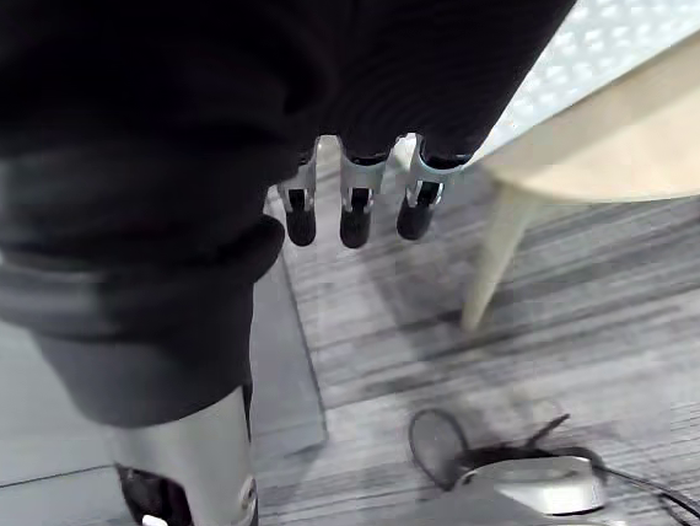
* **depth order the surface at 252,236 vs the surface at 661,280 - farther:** The surface at 661,280
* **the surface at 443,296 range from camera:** 24.5 inches
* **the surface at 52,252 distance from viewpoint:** 1.9 inches
